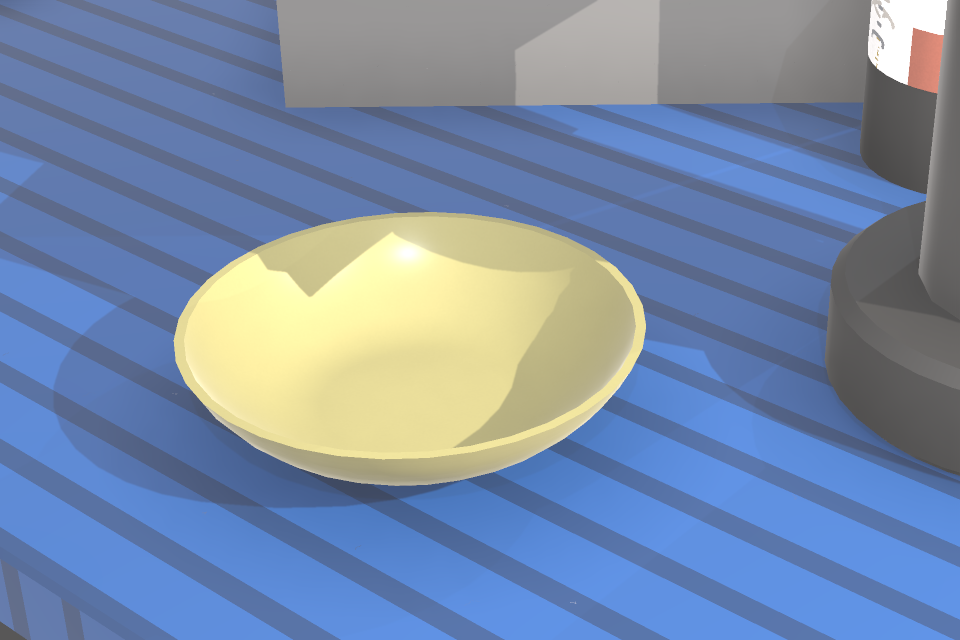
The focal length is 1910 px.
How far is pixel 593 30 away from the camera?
29.49 inches

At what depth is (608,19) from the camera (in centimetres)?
74.7

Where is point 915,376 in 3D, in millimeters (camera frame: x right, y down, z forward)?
(122, 16, 536)

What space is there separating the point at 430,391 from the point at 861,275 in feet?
0.442

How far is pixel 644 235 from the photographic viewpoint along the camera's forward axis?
67.2 centimetres

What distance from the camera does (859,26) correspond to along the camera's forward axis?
744 millimetres

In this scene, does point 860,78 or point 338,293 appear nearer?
point 338,293

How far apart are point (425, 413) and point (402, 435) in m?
0.013

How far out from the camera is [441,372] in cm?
59.2

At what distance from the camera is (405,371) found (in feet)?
1.945

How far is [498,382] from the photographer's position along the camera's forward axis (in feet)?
1.923

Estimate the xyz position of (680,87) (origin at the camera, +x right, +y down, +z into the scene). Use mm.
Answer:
(80, -92, 760)

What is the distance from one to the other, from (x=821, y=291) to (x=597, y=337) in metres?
0.097

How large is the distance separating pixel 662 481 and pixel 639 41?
25.7 centimetres

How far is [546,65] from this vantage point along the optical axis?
29.82 inches

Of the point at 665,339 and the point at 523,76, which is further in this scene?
the point at 523,76

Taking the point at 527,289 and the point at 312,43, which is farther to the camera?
the point at 312,43
